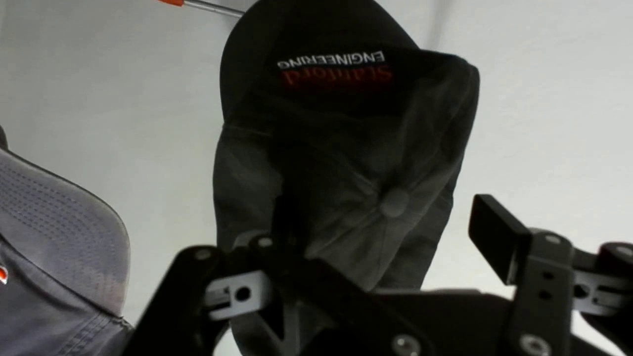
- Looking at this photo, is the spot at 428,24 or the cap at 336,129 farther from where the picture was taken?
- The spot at 428,24
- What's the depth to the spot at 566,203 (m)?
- About 0.490 m
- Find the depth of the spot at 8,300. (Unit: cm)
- About 24.5 cm
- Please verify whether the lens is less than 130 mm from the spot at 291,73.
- No
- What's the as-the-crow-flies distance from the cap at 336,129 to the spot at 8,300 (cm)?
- About 25.6 cm
